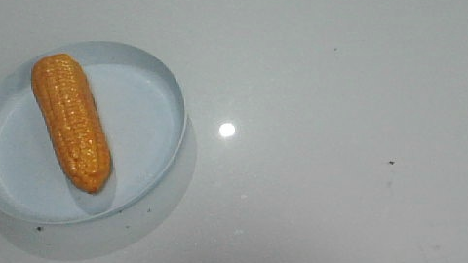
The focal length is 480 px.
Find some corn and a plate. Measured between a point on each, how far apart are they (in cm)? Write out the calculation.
Corn: pixel (61, 91), depth ≈ 40.1 cm
Plate: pixel (14, 168), depth ≈ 41.7 cm
Difference in the image plane ≈ 8.0 cm
Depth difference = 41.7 − 40.1 = 1.6 cm
Distance = √(difference in the image plane² + depth difference²) = √(8.0² + 1.6²) = 8.2 cm
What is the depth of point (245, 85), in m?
0.451
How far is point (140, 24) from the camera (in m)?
0.489
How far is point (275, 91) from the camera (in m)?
0.447
